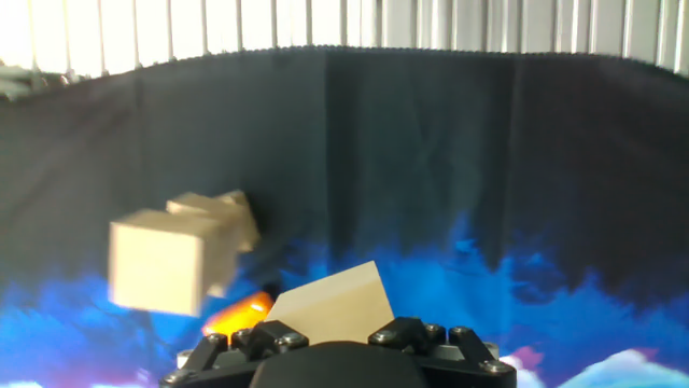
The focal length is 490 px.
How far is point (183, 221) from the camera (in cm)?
38.1
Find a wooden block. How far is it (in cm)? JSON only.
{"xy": [164, 243], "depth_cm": 34.8}
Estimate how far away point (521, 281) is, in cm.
59.7
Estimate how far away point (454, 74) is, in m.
0.56
